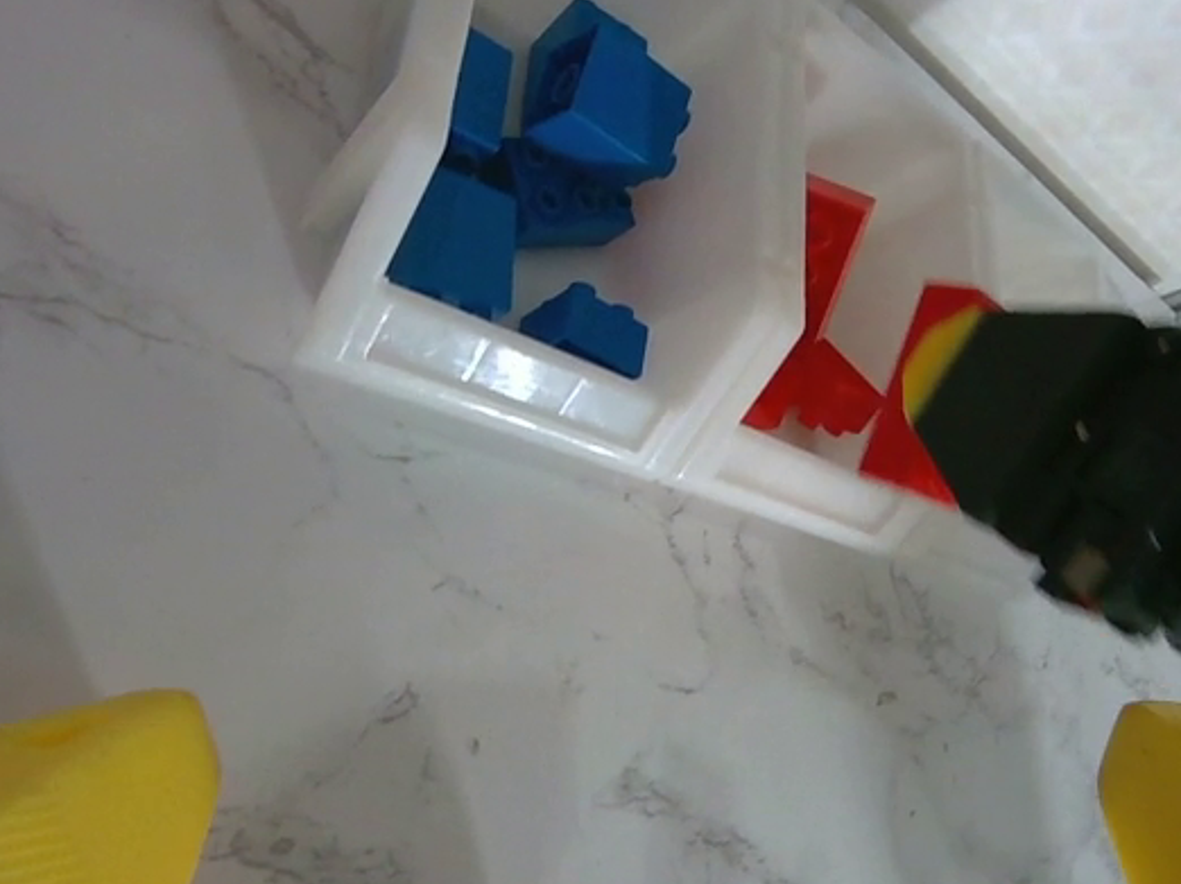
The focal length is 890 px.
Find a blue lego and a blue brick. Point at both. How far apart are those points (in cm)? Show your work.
Blue lego: at (593, 328), depth ~ 27.9 cm
Blue brick: at (569, 209), depth ~ 29.7 cm
Offset in the image plane ~ 4.4 cm
Depth offset = 29.7 - 27.9 = 1.8 cm
Total distance = sqrt(offset in the image plane**2 + depth offset**2) = sqrt(4.4**2 + 1.8**2) = 4.8 cm
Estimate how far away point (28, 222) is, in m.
0.213
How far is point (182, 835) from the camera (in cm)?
8.9
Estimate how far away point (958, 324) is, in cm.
23.2
